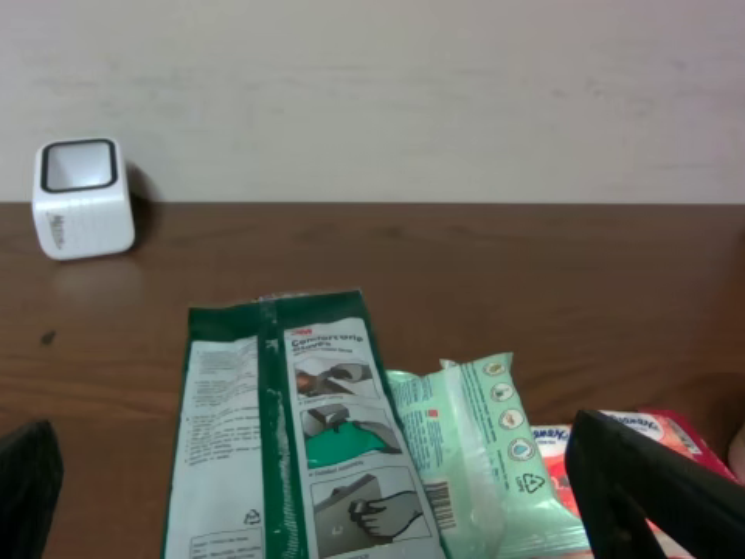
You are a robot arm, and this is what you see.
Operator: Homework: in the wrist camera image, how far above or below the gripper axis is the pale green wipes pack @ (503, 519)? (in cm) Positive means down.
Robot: 12.1
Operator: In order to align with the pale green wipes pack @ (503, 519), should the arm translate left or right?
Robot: right
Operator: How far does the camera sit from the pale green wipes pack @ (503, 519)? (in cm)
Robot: 22.5
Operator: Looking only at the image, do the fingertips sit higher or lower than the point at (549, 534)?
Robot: higher
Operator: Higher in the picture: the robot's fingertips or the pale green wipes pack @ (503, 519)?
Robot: the robot's fingertips
